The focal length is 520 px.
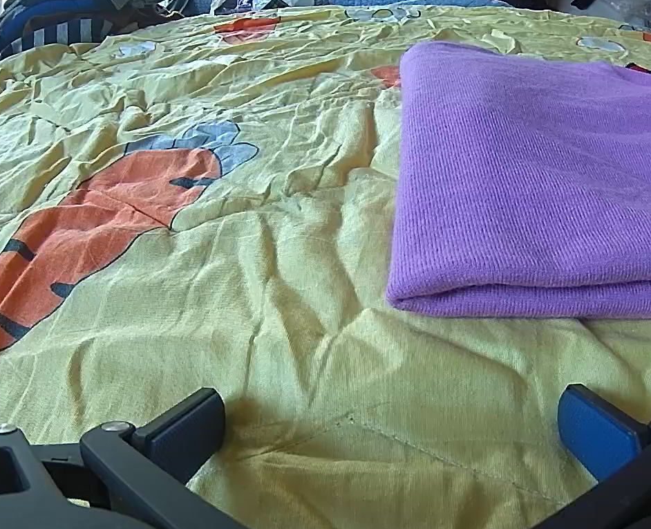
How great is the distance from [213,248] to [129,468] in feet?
0.47

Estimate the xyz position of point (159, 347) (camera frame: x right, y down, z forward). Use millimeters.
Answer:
(-57, 28, 171)

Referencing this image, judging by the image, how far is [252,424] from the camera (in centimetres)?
14.3

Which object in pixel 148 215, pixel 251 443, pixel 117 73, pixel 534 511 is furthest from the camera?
pixel 117 73

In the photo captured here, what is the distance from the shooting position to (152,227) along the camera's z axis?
0.770ft

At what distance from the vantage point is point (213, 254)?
215 millimetres

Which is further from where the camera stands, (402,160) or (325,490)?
(402,160)

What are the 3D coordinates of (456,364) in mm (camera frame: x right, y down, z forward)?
(39, 30, 150)

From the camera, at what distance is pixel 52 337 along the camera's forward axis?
7.05 inches

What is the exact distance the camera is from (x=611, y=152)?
0.668 ft

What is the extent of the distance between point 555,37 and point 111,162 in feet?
1.64

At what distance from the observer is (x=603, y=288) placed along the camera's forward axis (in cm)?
15.5

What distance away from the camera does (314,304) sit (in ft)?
0.60

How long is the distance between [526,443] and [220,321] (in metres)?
0.11

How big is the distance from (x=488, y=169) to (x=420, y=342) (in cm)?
7.2

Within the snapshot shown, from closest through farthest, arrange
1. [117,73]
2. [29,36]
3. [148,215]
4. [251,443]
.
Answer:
[251,443] < [148,215] < [117,73] < [29,36]

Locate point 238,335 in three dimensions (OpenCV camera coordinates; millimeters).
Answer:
(-30, 23, 172)

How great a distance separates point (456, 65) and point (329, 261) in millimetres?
154

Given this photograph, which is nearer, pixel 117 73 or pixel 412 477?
pixel 412 477

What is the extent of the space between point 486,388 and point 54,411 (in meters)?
0.14

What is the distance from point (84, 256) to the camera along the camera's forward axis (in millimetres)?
217

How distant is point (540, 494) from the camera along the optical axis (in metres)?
0.11

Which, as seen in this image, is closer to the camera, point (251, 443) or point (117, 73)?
point (251, 443)
